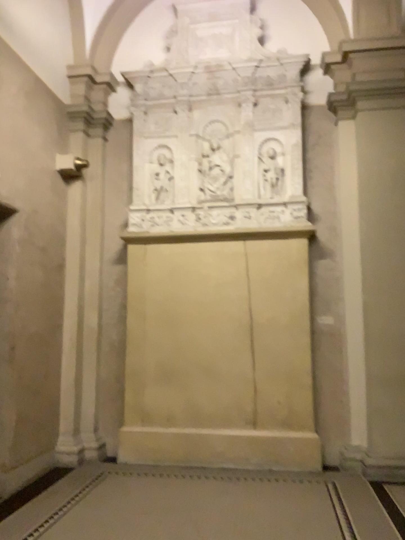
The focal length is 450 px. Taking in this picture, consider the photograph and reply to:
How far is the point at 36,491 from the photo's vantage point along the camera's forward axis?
426cm

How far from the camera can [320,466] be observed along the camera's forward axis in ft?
16.3

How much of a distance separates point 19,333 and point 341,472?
3572 mm

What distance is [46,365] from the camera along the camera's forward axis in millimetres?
4969

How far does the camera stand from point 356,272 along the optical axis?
16.3 ft

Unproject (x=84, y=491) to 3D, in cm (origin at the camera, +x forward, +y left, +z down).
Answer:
(422, 110, 207)

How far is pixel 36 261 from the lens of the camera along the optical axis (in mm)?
4797

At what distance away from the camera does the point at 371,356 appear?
190 inches

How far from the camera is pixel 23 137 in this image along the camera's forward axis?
4602mm

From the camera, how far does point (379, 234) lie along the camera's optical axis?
4.84m

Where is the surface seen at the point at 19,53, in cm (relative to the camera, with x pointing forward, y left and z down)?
(451, 183, -214)

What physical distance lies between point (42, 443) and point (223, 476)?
1926 mm

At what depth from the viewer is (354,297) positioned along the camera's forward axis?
4984mm

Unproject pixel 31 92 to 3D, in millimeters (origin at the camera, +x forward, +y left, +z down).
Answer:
(4793, 1810, -1851)
